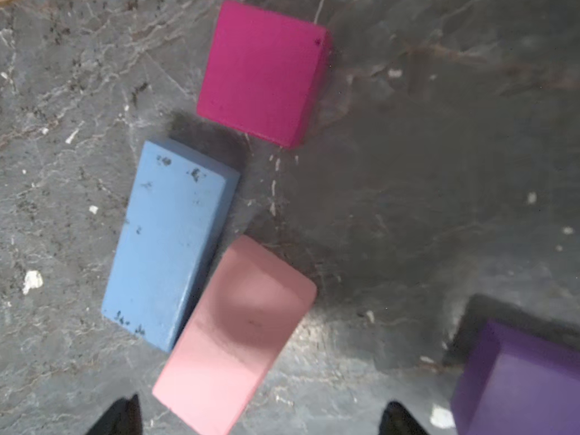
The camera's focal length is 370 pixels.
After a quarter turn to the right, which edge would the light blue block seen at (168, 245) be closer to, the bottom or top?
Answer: Top.
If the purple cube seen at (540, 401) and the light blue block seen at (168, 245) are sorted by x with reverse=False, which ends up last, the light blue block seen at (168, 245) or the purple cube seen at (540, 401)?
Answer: The purple cube.
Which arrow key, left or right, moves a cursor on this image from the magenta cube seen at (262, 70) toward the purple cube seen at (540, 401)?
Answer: Right.
